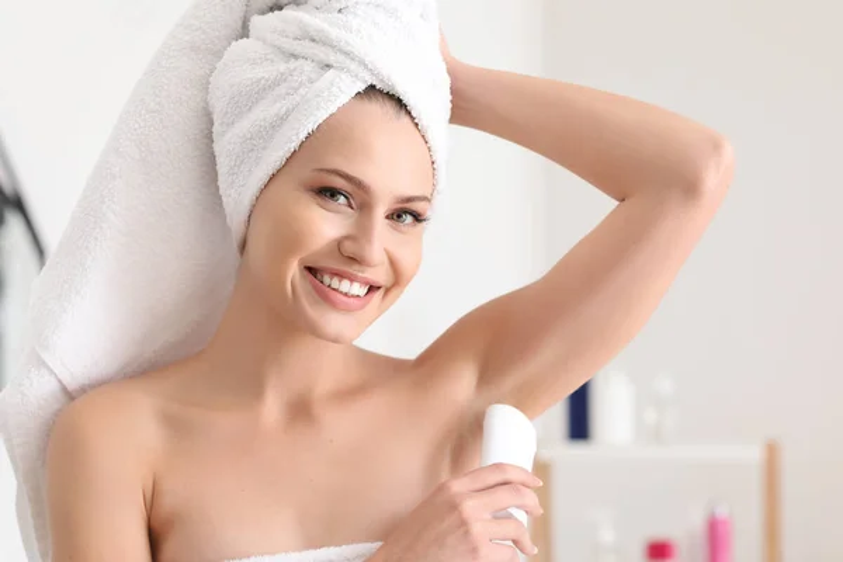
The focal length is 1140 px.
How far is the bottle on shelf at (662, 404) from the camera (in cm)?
254.5
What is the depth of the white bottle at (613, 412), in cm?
249.2
